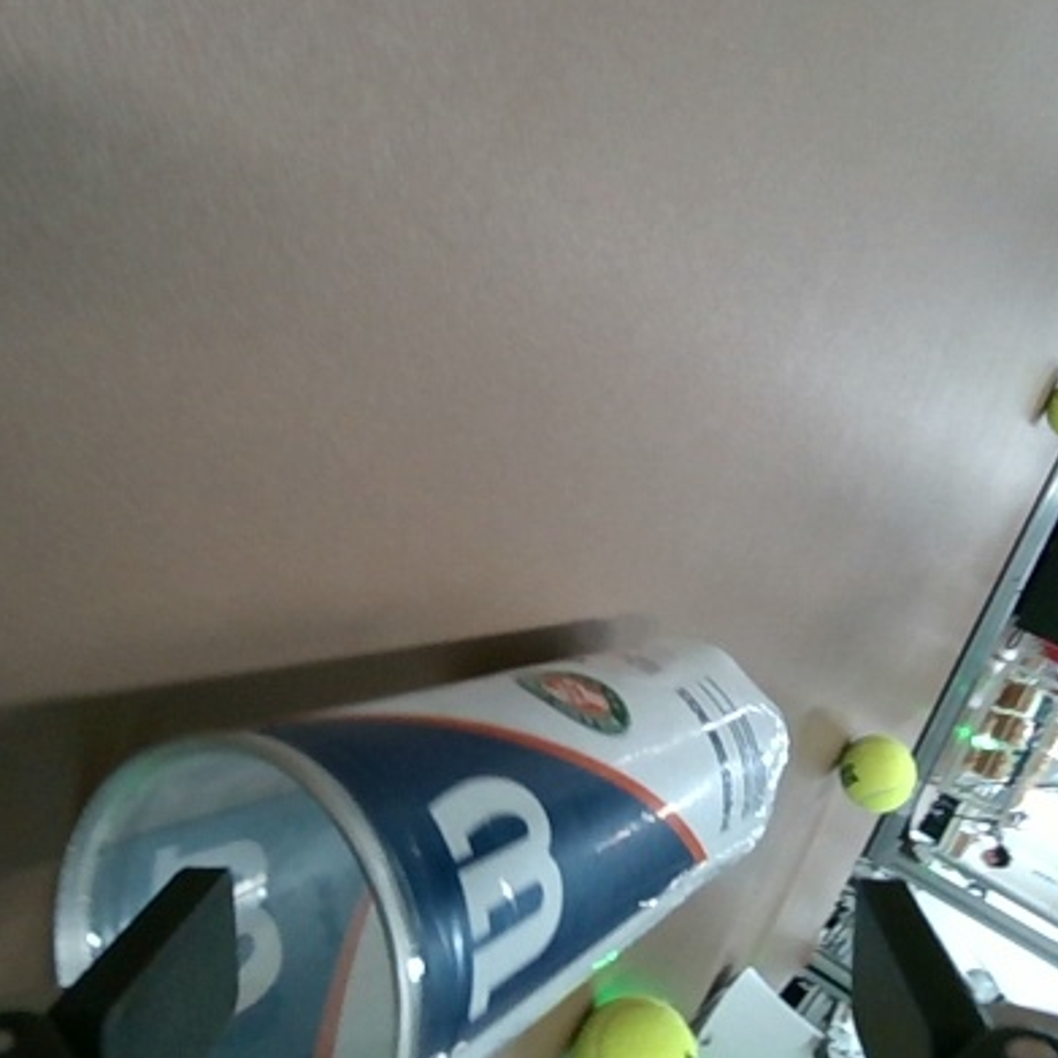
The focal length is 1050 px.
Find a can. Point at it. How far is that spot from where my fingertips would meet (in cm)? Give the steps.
Where the fingertips would meet: pixel (546, 935), depth ≈ 16.4 cm
Can: pixel (445, 851), depth ≈ 18.1 cm
Ahead = object depth - fingertip depth = 18.1 - 16.4 = 1.7 cm
Right of the fingertips ≈ -1.8 cm
Down from the fingertips ≈ -0.8 cm
Distance = √(ahead² + right² + down²) = √(1.7² + (-1.8)² + (-0.8)²) = 2.6 cm
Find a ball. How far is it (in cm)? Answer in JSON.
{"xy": [637, 1048], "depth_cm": 54.2}
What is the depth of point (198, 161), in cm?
14.5
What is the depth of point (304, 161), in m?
0.161
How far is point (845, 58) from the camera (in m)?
0.312
